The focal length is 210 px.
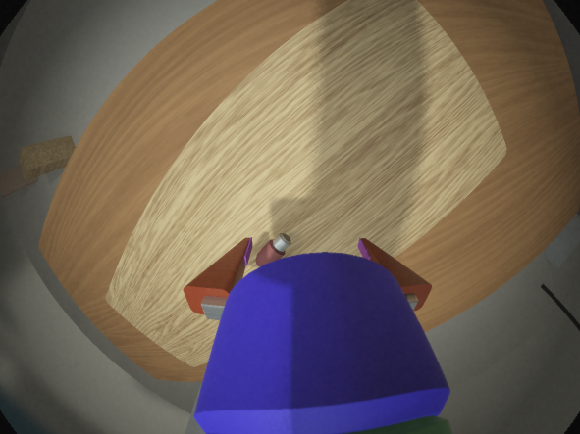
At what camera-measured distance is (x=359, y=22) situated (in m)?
0.13

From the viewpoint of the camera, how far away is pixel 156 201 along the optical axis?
0.20 metres

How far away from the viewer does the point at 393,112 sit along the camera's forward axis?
158 mm

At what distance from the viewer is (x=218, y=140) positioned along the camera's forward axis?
17.7cm

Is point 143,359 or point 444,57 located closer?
point 444,57

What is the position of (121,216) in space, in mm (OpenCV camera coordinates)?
(-213, -3, 214)

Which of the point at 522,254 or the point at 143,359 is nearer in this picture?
the point at 522,254

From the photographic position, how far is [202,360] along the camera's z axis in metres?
0.32

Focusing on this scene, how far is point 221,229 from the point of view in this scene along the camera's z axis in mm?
211

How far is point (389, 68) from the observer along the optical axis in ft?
0.47

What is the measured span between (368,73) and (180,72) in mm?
171

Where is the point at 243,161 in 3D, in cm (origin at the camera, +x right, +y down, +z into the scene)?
(-4.1, -5.0, 18.4)

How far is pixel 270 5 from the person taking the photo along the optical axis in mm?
125

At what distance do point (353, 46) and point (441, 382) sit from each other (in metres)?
0.21

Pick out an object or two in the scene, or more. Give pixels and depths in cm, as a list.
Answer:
- plug (273, 250): 19.4 cm

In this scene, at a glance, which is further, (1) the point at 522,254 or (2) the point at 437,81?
(1) the point at 522,254

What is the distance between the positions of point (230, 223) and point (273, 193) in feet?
0.18

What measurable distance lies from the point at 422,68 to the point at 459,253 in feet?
0.71
